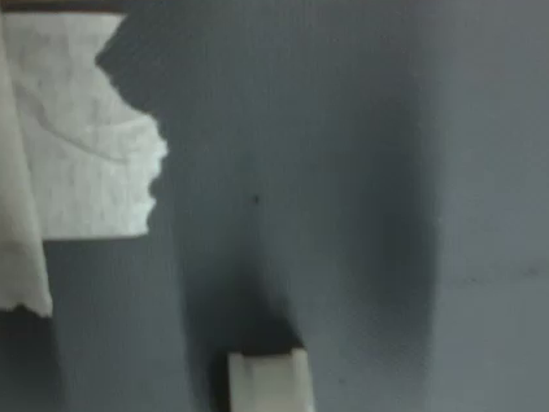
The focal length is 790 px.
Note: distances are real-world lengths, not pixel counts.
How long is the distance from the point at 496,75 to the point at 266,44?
0.096 feet

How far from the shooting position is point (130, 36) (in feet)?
0.307

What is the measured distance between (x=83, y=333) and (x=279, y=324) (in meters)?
0.029

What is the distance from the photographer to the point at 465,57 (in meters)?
0.099

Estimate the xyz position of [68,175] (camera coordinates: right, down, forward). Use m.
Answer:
(-0.027, -0.004, 0.101)

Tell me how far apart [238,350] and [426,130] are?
1.69 inches

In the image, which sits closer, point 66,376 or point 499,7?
point 499,7

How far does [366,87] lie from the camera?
0.099 meters

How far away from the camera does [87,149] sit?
10.0cm

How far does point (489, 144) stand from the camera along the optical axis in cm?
10.5

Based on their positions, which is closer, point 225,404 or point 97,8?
point 97,8

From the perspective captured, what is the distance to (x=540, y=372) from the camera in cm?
12.5

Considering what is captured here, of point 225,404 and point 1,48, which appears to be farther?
point 225,404

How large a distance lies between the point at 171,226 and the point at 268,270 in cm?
1.5

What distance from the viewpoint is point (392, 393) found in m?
0.124

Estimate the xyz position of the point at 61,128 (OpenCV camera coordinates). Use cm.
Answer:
(-2.7, -1.0, 9.8)

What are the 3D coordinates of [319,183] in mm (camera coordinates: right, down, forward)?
(6, -3, 105)

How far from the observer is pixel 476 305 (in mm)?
117

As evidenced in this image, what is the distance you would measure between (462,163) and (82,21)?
0.052 m

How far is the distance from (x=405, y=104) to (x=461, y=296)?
0.032m

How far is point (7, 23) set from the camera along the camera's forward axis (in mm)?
92
